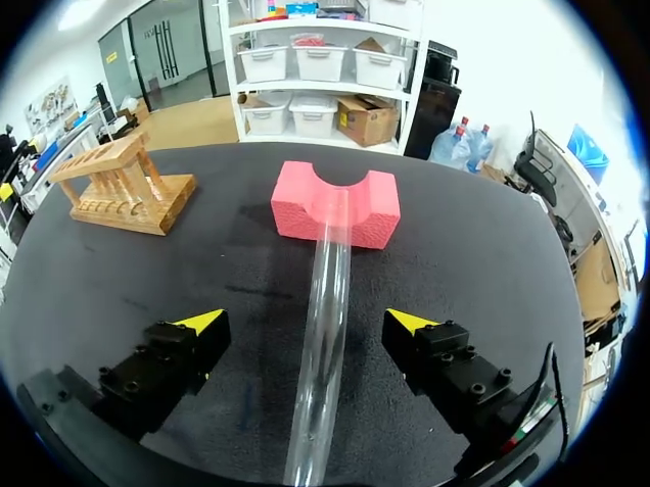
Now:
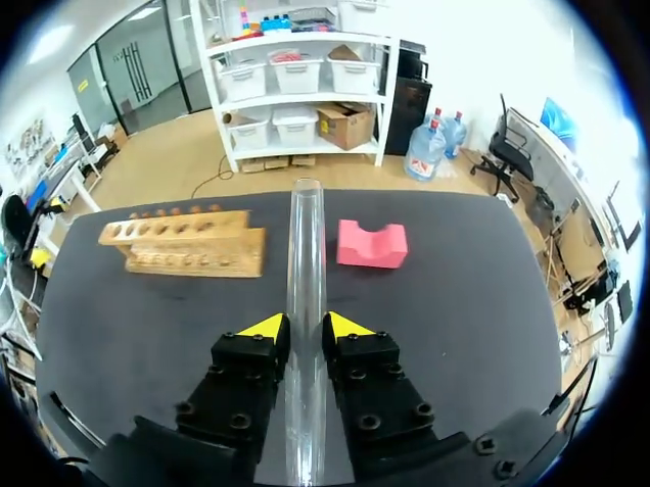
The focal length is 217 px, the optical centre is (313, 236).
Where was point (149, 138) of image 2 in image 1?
[170, 116]
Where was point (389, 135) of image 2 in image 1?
[411, 137]
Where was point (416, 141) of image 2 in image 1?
[439, 146]
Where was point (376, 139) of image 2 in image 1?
[397, 140]
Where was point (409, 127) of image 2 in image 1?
[433, 132]
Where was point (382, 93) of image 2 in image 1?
[407, 91]
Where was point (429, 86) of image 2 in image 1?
[458, 91]
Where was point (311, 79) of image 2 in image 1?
[333, 66]
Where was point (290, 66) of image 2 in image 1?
[312, 51]
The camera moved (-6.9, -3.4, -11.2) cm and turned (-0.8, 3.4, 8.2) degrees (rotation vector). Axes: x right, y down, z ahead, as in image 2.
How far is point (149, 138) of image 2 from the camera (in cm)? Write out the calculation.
In image 1: (170, 116)
Lens distortion: too large to triangulate
Estimated depth ≈ 232.3 cm
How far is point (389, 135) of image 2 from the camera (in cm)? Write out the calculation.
In image 1: (411, 137)
Lens distortion: too large to triangulate
Estimated depth ≈ 152.6 cm
